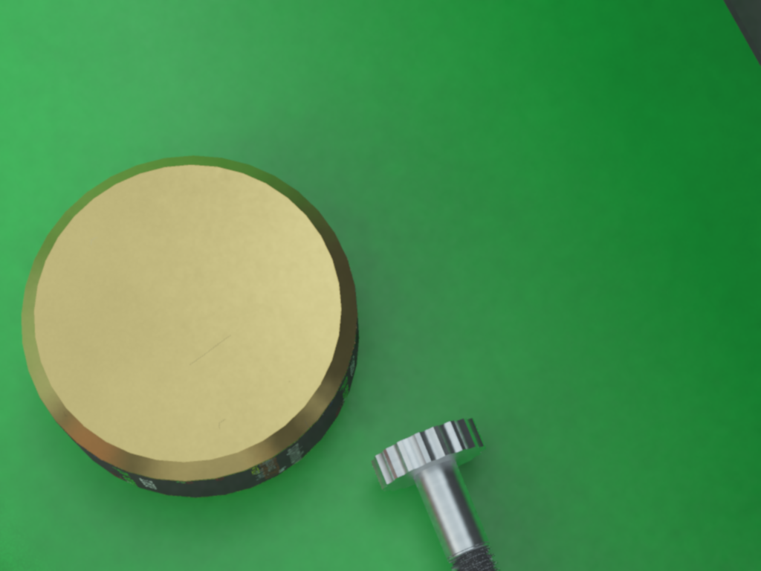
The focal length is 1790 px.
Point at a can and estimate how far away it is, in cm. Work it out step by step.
Pixel: (192, 326)
Edges: (74, 204), (314, 444)
Span in the image = √((314 − 74)² + (444 − 204)²) = 339 px
Physical span ≈ 8.7 cm
Depth = focal length × physical span ÷ span in the image = 1790 × 8.7 ÷ 339 = 45.9 cm
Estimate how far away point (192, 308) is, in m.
0.45
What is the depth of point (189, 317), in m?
0.45
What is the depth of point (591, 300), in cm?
48.4
